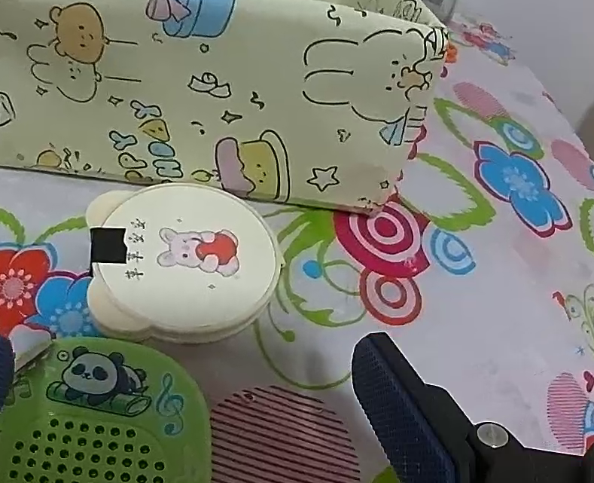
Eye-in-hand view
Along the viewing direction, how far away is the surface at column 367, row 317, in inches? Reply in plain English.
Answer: I'd estimate 7.3 inches.
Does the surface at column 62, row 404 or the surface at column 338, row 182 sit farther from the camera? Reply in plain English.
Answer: The surface at column 338, row 182, I'd say.
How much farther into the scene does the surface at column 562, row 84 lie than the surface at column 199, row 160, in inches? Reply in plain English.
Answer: 18.6 inches farther.
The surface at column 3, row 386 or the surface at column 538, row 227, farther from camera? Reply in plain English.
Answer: It's the surface at column 538, row 227.
